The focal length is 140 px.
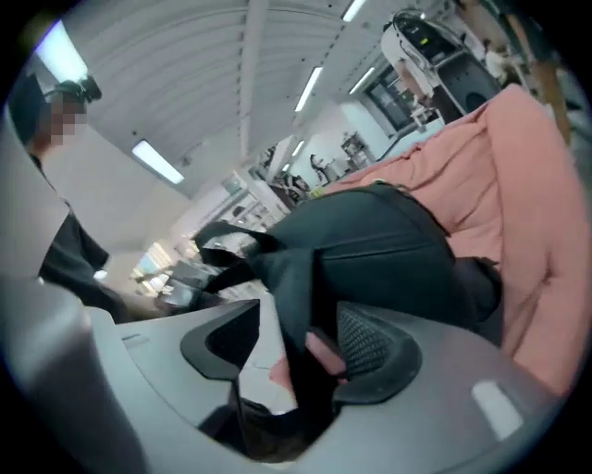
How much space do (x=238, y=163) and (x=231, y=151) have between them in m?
0.424

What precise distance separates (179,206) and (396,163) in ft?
14.352

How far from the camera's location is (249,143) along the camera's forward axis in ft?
10.891

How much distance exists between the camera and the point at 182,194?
2675 millimetres

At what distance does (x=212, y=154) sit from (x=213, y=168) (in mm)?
579

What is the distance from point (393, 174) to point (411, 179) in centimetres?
5.6

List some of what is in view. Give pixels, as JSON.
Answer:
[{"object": "narrower strap", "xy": [290, 305]}]

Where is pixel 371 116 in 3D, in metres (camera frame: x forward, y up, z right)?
(4.145, 4.599, 2.907)

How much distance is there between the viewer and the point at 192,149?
2078 millimetres

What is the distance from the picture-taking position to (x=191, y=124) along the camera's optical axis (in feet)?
5.222

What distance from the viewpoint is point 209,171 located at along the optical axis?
3200 millimetres

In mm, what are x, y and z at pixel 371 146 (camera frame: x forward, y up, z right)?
(4083, 3014, 2579)

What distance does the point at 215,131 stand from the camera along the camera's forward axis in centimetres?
216.9

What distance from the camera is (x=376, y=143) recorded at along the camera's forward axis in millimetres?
4173

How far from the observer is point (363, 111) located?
13.103 feet
